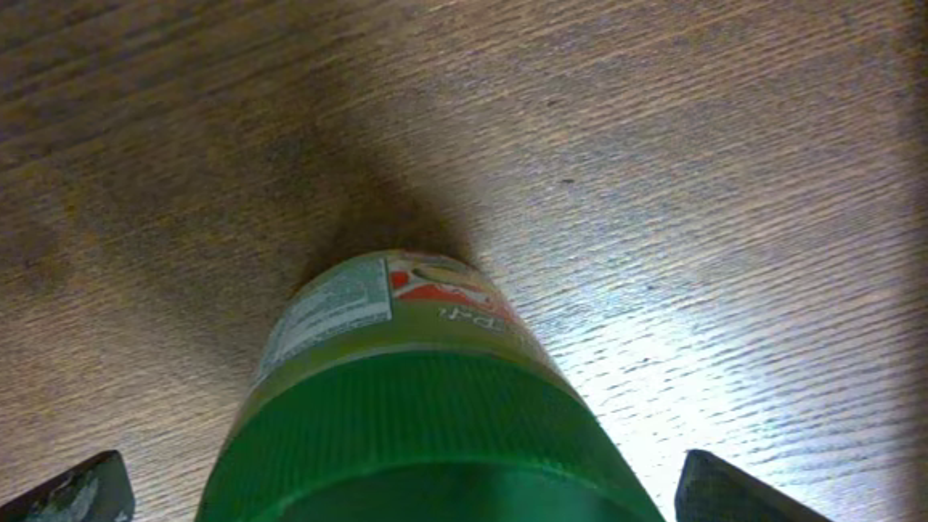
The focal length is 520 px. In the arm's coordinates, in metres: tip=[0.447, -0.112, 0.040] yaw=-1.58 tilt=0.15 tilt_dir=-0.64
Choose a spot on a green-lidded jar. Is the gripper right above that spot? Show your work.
Green-lidded jar: pixel (419, 460)
Spot straight below the gripper: (394, 366)
Error right in the image: about -0.001 m
Error up in the image: about 0.028 m (measured parallel to the ground, though from here the point appears below the landing spot)
Image right, in the arm's axes = (cos(yaw), sin(yaw)) = (cos(-1.58), sin(-1.58)) = (-0.009, -1.000)
Image up, in the arm's axes = (-sin(yaw), cos(yaw)) = (1.000, -0.009)
Move = error right * image right + error up * image up = -0.001 * (-0.009, -1.000) + 0.028 * (1.000, -0.009) = (0.028, 0.001) m
Goal = tip + move = (0.447, -0.112) + (0.028, 0.001) = (0.475, -0.111) m
Distance to move = sqrt(0.028^2 + 0.001^2) = 0.028 m
Lined up (within 0.02 m)? 0.028 >= 0.02, so no
